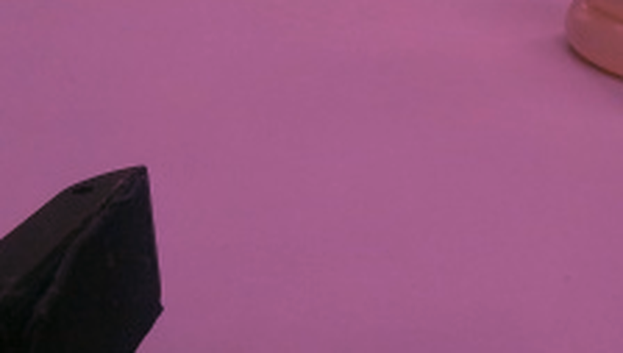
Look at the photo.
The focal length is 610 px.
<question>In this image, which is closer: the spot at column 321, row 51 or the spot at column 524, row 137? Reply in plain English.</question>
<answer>It's the spot at column 524, row 137.</answer>
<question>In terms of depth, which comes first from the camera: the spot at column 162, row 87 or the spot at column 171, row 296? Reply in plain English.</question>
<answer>The spot at column 171, row 296, it seems.</answer>
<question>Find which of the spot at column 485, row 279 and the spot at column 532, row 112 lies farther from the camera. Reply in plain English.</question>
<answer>It would be the spot at column 532, row 112.</answer>
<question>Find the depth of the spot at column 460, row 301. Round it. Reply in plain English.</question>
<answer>It's 0.19 metres away.</answer>
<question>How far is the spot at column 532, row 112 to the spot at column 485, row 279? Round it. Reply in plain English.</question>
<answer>0.14 metres</answer>
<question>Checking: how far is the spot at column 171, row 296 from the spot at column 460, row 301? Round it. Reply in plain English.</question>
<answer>~0.09 metres</answer>
